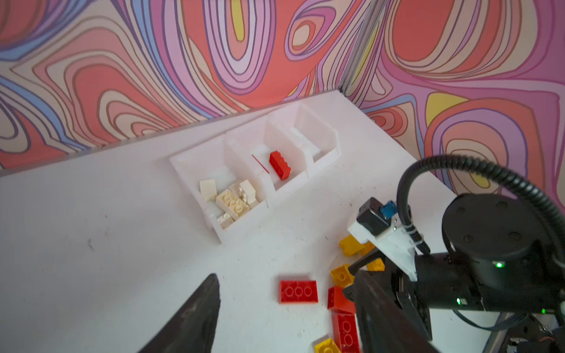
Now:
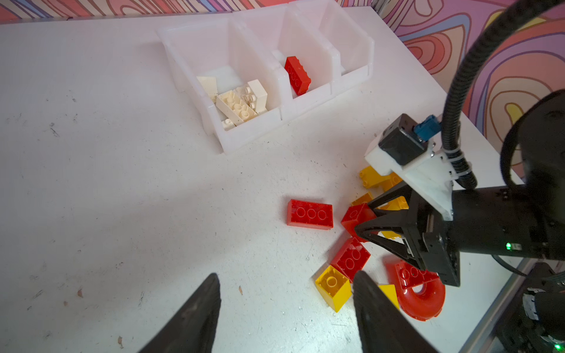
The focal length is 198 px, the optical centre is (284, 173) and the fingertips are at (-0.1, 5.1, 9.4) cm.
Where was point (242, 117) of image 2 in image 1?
[236, 211]
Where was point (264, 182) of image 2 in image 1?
[257, 265]
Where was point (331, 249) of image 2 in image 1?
[320, 322]
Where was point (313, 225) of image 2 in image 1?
[301, 302]
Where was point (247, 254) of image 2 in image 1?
[246, 338]
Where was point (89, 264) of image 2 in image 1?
out of view
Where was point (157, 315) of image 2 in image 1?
out of view
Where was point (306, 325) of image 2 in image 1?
out of view
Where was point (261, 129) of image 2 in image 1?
[252, 218]
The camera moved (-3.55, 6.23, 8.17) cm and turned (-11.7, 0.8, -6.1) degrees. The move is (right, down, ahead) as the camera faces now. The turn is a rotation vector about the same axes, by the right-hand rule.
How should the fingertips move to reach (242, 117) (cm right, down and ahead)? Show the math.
In image 1: (236, 211)
Lens distortion: small, but non-square pixels can throw off triangulation
Depth: about 31.3 cm
Right of the camera: about -6.6 cm
Down from the camera: about -8.3 cm
Offset = (right, down, depth) - fingertips = (-6.6, -8.3, 31.3) - (-0.1, 5.1, 9.4) = (-6.5, -13.4, 21.9) cm
Would the fingertips close on that exact spot? no
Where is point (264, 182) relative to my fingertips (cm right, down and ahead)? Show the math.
In image 1: (257, 265)
Lens distortion: small, but non-square pixels can throw off triangulation
Depth: about 30.7 cm
Right of the camera = (x - centre x) * depth / focal length = (264 - 284) * 30.7 / 198 = -3.1 cm
Down from the camera = (y - centre y) * depth / focal length = (182 - 173) * 30.7 / 198 = 1.4 cm
Offset = (right, down, depth) - fingertips = (-3.1, 1.4, 30.7) - (-0.1, 5.1, 9.4) = (-3.0, -3.7, 21.3) cm
Would the fingertips close on that exact spot? no
